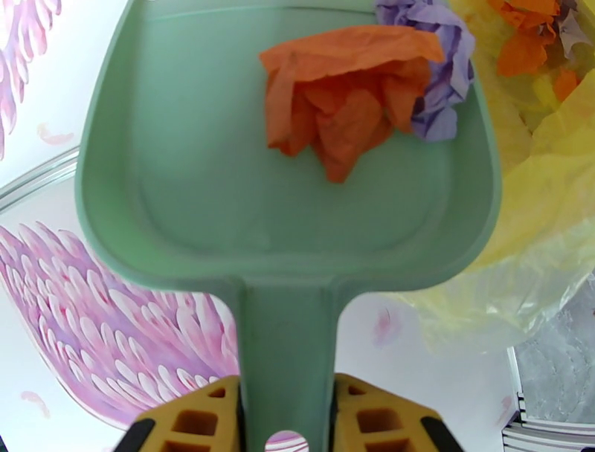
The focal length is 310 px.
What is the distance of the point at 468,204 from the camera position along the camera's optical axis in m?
0.093

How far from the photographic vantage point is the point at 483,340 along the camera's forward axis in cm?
42.2

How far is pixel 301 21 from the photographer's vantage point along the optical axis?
4.34 inches

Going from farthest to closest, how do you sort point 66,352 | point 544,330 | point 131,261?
point 66,352 → point 544,330 → point 131,261

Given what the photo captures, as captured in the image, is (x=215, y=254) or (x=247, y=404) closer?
(x=247, y=404)

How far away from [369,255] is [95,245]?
0.091 metres

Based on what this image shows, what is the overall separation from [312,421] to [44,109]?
459 mm

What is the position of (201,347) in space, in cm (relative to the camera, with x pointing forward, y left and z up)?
(38.7, 11.8, -15.4)

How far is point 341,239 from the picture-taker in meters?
0.112

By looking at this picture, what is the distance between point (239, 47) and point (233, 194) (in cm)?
6.2

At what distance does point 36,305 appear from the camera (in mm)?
350

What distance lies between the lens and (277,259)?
10.9 cm

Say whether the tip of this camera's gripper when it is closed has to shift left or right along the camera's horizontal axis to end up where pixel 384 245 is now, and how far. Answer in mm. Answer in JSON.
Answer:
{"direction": "right", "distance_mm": 32}

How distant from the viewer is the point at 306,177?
4.41 inches

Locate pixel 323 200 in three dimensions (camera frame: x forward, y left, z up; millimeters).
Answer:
(112, -12, 11)

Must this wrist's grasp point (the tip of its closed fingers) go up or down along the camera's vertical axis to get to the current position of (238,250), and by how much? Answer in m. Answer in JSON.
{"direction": "up", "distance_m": 0.042}

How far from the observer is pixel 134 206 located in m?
0.108

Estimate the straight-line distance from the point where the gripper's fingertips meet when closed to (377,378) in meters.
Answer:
0.371

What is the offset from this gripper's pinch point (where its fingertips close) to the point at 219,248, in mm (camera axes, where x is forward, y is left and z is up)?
(21, 28, 42)

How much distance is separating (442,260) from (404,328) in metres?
0.388

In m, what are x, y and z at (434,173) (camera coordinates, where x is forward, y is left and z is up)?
(0.111, -0.056, 0.023)

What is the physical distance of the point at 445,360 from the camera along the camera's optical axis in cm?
41.4

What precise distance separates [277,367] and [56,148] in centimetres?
49.5

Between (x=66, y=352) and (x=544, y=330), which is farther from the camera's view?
(x=66, y=352)

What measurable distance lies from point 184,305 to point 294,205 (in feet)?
1.113

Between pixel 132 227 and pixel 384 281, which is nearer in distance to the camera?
pixel 384 281

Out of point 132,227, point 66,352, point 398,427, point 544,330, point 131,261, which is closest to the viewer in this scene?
point 398,427
